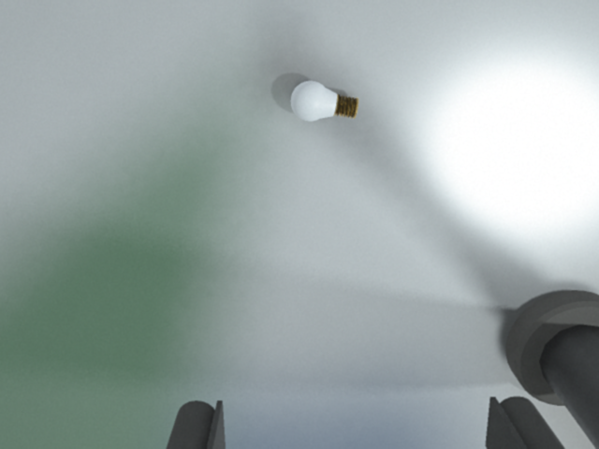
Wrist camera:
Is the robot's tool lined up with the bulb at x=321, y=102, allowing 1 inch of error? Reply YES or NO.
NO.

How far would the fingers have to move in a straight line to touch pixel x=535, y=244?
Approximately 13.2 inches.

For the fingers to point straight at pixel x=17, y=108, how much horizontal and vertical travel is needed?
Left by 7.4 inches / up by 1.2 inches.

Is pixel x=208, y=376 to the gripper's left or to its right?
Left.

